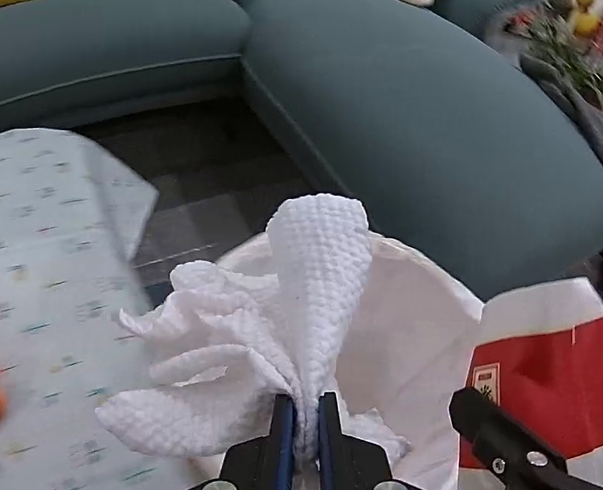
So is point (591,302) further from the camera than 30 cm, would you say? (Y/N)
N.
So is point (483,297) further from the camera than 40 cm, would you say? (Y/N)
Y.
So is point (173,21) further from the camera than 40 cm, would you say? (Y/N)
Y.
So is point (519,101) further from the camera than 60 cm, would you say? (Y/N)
Y.
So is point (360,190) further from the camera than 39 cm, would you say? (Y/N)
Y.
